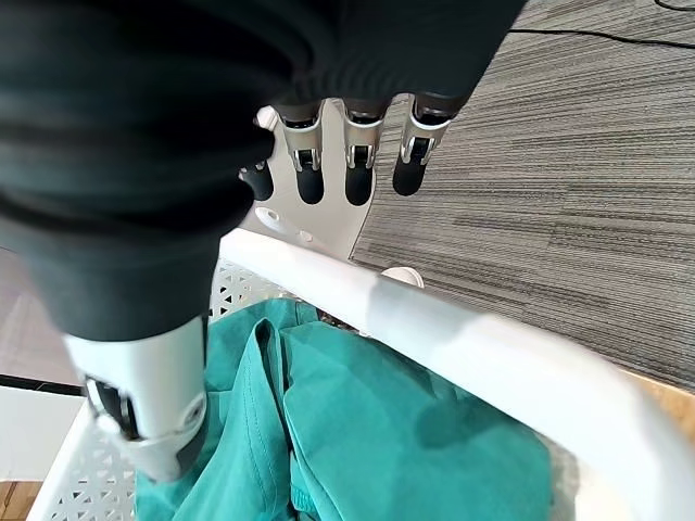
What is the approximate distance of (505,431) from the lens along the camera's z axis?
117mm

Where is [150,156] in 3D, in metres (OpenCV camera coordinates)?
(-0.024, -0.016, 0.045)

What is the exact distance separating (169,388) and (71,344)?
19 mm

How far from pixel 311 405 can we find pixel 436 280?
0.61 meters

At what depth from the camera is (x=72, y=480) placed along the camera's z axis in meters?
0.19

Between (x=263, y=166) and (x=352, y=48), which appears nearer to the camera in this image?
(x=352, y=48)

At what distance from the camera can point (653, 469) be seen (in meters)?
0.06

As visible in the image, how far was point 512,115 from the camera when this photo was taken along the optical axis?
0.71m

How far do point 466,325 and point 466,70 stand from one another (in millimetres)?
63

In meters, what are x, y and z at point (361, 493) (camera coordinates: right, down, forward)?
(0.010, 0.072, 0.114)

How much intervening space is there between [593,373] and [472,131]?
2.664ft

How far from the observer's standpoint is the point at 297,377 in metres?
0.15

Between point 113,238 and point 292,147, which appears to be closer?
point 113,238

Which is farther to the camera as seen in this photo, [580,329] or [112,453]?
[580,329]

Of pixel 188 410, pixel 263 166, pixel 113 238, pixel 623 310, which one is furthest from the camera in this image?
pixel 623 310

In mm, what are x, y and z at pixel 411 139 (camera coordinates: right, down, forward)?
(37, -62, 157)

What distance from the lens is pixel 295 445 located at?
5.11 inches

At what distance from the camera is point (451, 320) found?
9.5 centimetres

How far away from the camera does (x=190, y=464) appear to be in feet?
0.29

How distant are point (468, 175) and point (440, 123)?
2.184 ft

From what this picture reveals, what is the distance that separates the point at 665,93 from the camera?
53.2cm

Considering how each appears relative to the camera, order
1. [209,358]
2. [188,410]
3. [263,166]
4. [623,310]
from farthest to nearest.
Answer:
[623,310], [209,358], [263,166], [188,410]

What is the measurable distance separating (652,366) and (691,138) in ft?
1.12
